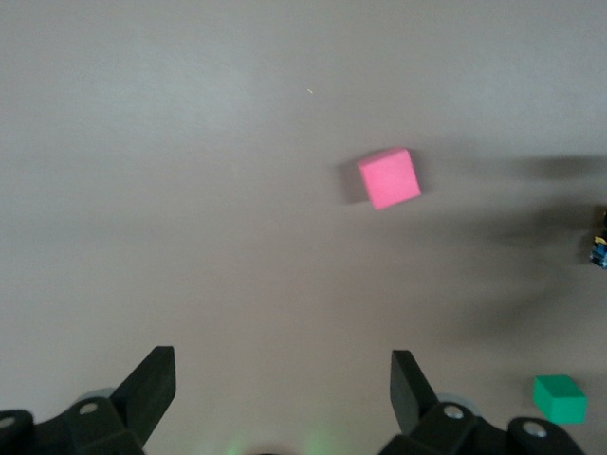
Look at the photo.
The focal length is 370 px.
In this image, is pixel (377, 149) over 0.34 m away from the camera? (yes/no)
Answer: Yes
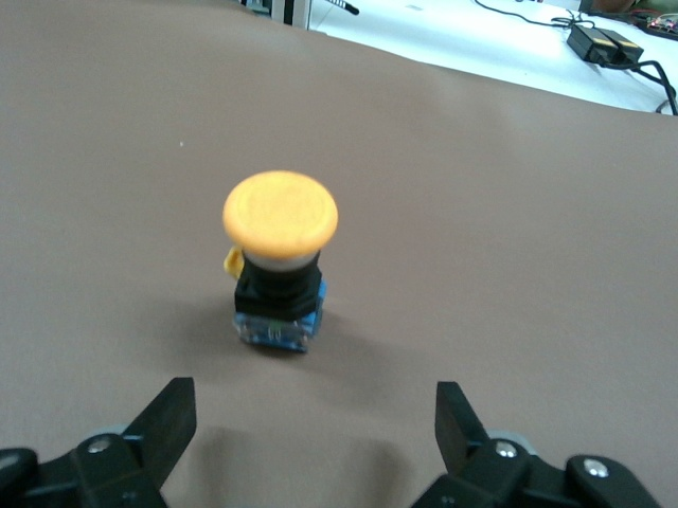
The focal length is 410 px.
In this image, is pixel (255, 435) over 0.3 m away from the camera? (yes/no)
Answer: No
